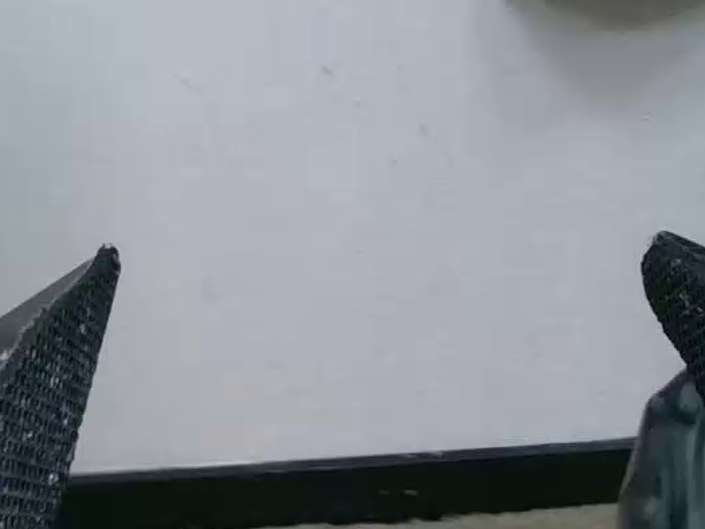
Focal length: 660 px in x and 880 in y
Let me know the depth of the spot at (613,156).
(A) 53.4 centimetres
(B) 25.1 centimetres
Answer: A
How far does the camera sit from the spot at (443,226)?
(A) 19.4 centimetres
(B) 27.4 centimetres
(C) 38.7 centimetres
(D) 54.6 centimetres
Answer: D
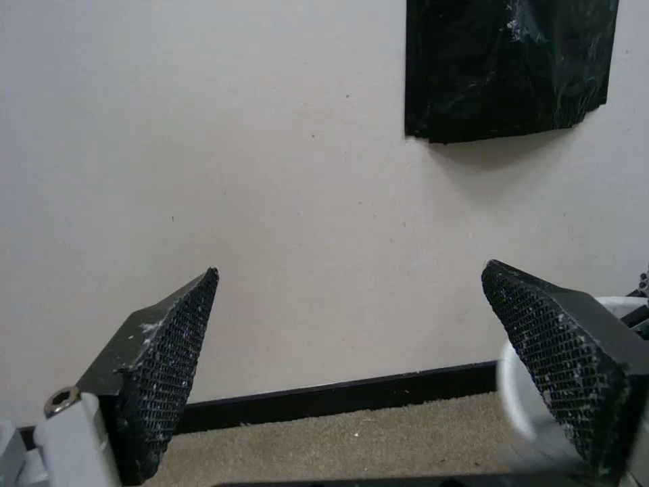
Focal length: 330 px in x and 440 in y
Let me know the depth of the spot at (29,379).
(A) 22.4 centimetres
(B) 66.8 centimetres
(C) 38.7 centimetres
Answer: B
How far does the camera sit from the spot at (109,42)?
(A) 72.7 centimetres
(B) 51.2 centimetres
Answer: B
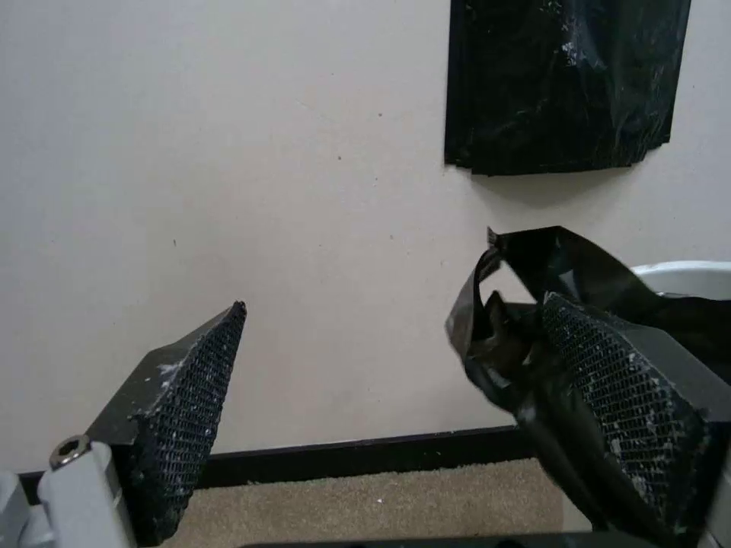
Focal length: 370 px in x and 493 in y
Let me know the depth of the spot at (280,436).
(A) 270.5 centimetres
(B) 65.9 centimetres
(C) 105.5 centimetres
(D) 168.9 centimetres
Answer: B
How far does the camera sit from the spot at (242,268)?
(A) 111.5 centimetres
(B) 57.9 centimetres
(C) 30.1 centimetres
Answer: B
